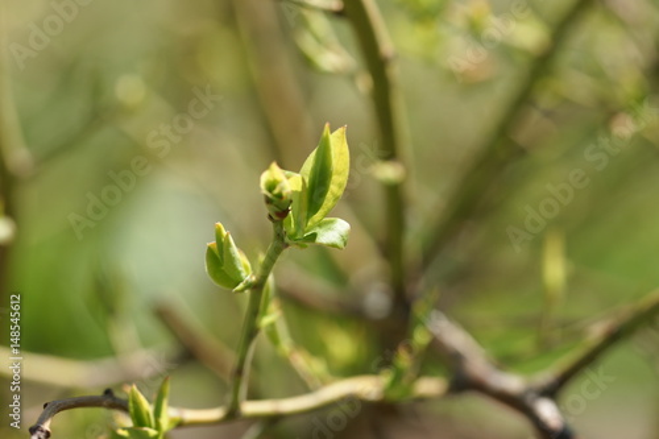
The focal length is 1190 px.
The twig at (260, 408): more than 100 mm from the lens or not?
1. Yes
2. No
1. Yes

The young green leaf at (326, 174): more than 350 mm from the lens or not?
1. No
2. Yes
1. No

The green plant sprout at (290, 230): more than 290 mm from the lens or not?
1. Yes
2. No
2. No

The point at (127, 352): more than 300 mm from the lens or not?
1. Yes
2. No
1. Yes

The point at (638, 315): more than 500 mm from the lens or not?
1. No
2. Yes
1. No

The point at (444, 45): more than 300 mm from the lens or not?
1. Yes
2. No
1. Yes

